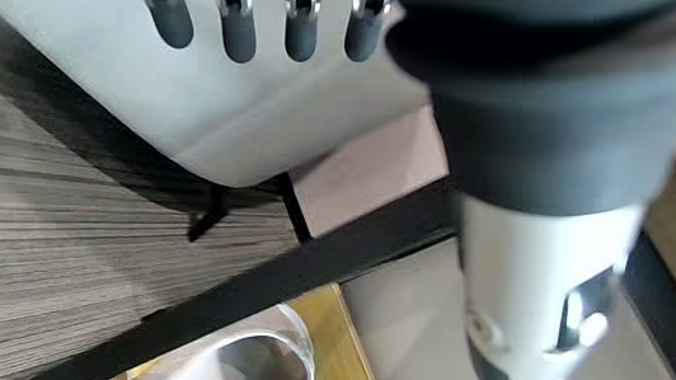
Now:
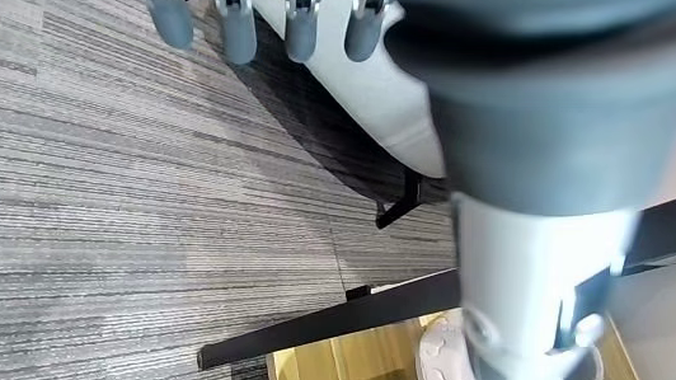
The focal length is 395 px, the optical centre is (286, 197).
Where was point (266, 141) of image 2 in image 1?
[32, 161]
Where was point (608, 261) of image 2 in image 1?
on the gripper
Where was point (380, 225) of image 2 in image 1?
[192, 238]
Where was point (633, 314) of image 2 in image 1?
[371, 311]
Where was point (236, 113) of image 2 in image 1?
out of view
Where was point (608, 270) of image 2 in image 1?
on the gripper
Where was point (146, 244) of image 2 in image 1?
out of view
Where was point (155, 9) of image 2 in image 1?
on the gripper
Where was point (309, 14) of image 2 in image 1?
on the gripper
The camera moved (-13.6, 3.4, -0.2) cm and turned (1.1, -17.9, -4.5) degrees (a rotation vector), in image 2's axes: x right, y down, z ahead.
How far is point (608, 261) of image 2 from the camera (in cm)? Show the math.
Match in image 1: it moves with the camera, so can't triangulate
Estimated depth: about 7.8 cm
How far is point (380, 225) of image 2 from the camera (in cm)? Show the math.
Match in image 1: (192, 238)
Lens distortion: small
With the camera's turn undone = (192, 238) rotated by (-1.1, 17.9, 4.5) degrees = (314, 242)
Parallax in x = 314 - 380 = -66 px
Pixels from centre = 314 - 286 = 28 px
Depth = (focal length * move right - pixels from centre * move ahead) / parallax = (395 * (-13.6) - 28 * (-0.2)) / (-66) = (-5372 - (-5.6)) / (-66) = -5366.4 / (-66) = 81.3 cm
